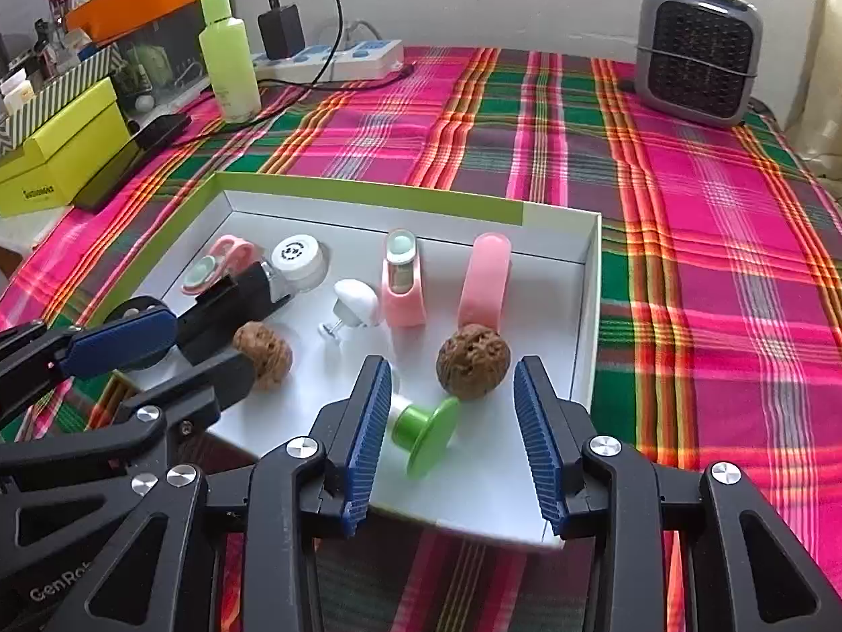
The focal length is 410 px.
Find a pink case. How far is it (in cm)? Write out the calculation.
Pixel: (490, 258)
Endpoints: (465, 277), (506, 285)
Size in pixels = √((506 − 465)² + (285 − 277)²) = 42 px
Real size ≈ 1.8 cm
Distance = focal length × real size ÷ size in pixels = 410 × 1.8 ÷ 42 = 17.6 cm
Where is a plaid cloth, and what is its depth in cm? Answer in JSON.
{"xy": [747, 340], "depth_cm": 16.9}
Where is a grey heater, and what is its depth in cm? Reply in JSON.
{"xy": [699, 36], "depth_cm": 27.0}
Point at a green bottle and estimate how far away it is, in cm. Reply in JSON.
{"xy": [225, 52], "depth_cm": 32.6}
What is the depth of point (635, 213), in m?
0.240
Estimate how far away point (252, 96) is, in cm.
37.2
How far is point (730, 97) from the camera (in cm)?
28.9
